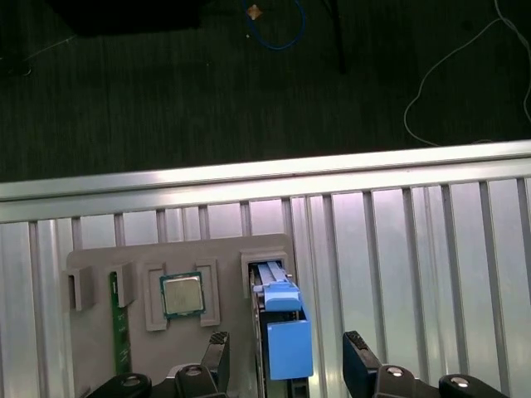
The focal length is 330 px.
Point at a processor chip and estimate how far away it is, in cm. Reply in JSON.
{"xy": [181, 293], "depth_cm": 28.5}
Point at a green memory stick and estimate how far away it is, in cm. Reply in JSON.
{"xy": [121, 332], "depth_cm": 27.9}
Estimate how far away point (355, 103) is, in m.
1.138
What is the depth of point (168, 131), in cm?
109.3
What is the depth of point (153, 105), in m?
1.095
